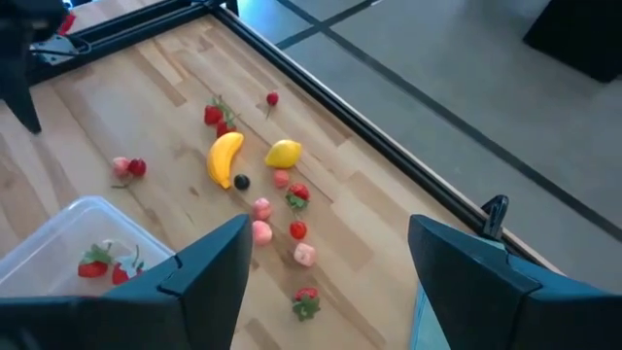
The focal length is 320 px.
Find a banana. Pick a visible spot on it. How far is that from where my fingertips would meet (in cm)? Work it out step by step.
Where the fingertips would meet: pixel (340, 227), depth ≈ 10.9 cm
Banana: pixel (224, 158), depth ≈ 48.2 cm
Forward = object depth - fingertip depth = 48.2 - 10.9 = 37.3 cm
Right of the fingertips ≈ -14.0 cm
Down from the fingertips ≈ -4.0 cm
Total distance = √(forward² + right² + down²) = √(37.3² + (-14.0)² + (-4.0)²) = 40.0 cm
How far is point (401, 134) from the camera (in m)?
1.726
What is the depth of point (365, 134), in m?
0.553
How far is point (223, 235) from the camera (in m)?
0.086
